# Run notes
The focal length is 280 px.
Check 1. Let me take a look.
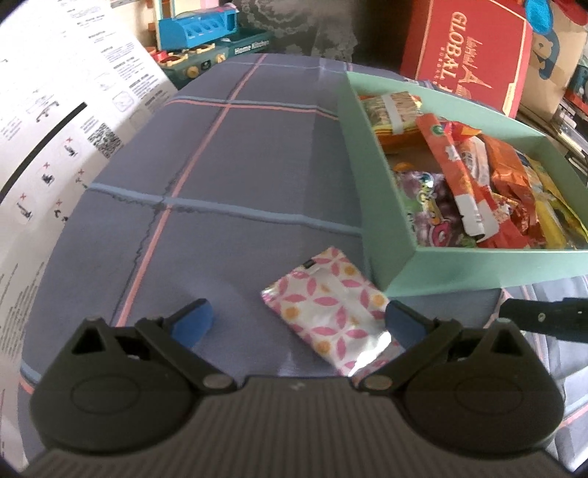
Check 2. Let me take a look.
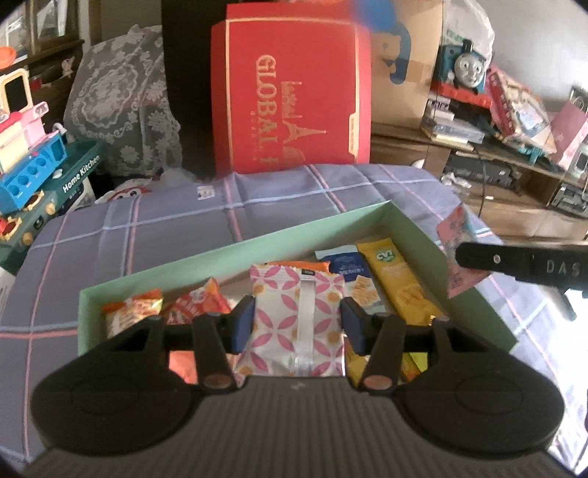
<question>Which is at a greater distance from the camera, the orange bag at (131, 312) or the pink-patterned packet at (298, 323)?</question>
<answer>orange bag</answer>
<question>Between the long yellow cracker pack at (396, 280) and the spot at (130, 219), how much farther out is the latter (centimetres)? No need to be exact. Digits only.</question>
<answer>7</answer>
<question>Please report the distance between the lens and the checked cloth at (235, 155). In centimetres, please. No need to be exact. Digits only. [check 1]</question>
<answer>24</answer>
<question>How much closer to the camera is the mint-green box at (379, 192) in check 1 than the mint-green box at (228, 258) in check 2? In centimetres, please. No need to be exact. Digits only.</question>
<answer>10</answer>
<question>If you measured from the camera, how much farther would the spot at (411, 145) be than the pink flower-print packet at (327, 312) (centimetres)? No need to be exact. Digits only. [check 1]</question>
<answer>9</answer>
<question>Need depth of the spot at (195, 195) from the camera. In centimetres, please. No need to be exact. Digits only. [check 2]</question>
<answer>41</answer>
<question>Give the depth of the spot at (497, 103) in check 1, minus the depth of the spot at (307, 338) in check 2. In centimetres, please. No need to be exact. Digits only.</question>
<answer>36</answer>
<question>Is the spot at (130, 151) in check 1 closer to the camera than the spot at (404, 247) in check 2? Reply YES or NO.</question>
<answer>YES.</answer>
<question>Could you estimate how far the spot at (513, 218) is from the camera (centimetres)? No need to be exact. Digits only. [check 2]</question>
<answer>85</answer>
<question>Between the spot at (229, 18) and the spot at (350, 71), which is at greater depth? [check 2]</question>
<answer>spot at (350, 71)</answer>
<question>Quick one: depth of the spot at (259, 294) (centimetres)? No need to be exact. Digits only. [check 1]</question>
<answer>17</answer>
